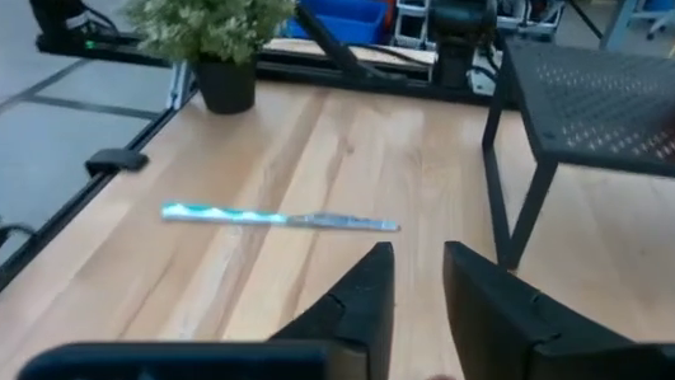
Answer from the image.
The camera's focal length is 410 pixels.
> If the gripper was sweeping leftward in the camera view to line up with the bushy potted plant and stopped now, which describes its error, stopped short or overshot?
stopped short
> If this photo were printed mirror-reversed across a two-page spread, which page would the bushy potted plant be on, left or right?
right
